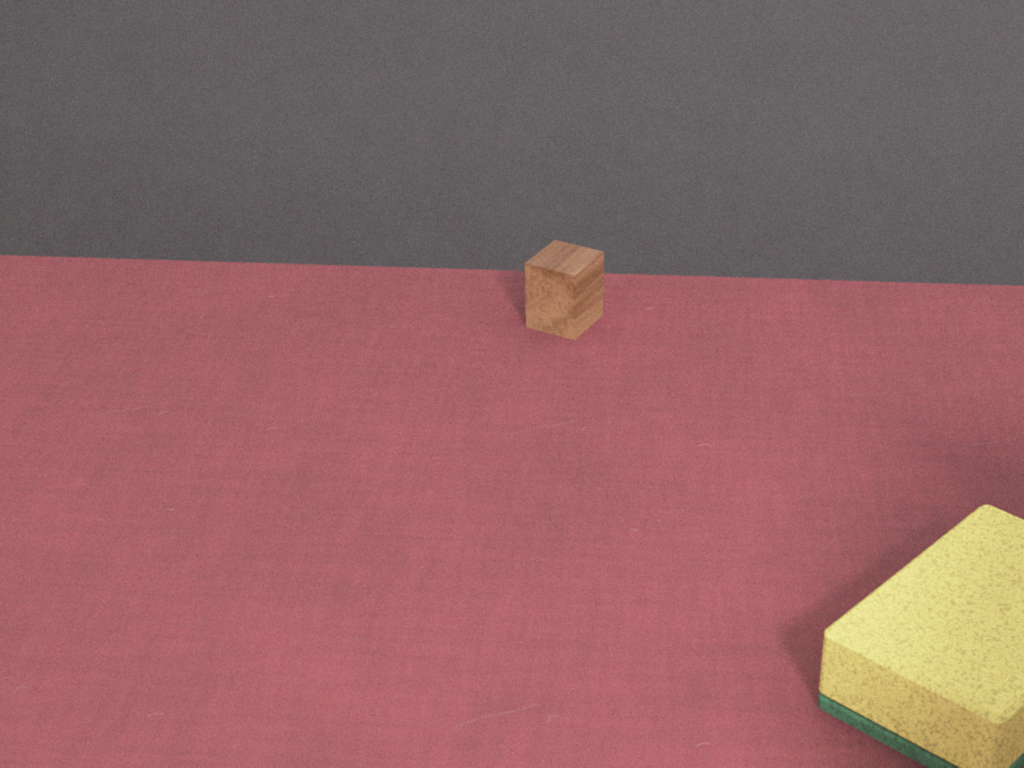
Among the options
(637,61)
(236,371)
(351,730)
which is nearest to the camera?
(351,730)

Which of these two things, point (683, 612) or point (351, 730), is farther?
point (683, 612)

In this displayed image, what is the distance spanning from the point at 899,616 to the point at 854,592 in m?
0.068

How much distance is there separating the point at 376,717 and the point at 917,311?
0.379 metres

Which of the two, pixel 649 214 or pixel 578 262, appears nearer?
pixel 578 262

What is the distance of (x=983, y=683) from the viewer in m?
0.558

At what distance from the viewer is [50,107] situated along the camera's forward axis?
1148mm

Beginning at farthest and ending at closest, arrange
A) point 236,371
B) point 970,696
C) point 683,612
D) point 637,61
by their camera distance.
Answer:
point 637,61, point 236,371, point 683,612, point 970,696

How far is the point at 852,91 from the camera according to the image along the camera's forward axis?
108.9cm

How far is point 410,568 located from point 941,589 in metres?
0.201

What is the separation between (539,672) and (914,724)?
0.131 m

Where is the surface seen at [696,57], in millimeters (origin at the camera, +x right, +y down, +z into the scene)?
(115, -203, 1088)

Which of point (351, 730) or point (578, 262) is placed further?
point (578, 262)

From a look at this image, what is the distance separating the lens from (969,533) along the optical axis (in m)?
0.629

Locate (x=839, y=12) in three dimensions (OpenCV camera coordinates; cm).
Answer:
(20.0, -22.7, 106.5)

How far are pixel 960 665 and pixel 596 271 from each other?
12.59 inches

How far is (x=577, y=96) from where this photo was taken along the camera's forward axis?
43.65 inches

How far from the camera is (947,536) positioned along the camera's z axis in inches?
24.70

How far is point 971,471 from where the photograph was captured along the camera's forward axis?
72.6 centimetres

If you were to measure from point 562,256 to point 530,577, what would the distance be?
0.211 m

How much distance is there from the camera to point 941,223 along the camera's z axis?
1.128 metres

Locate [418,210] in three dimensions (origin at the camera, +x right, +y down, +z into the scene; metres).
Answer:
(-0.062, -0.115, 1.160)

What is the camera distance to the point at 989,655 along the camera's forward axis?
0.570 m
